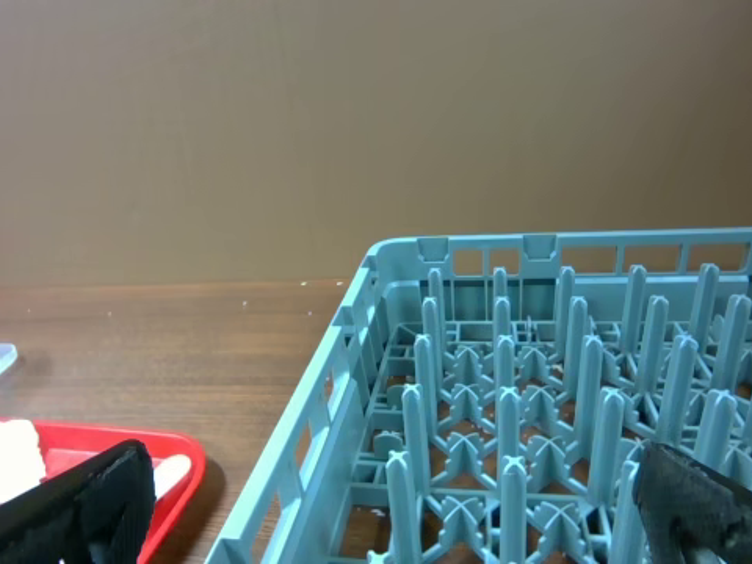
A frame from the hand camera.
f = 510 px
L/R of the red tray at (71, 441) w.r.t. gripper: left
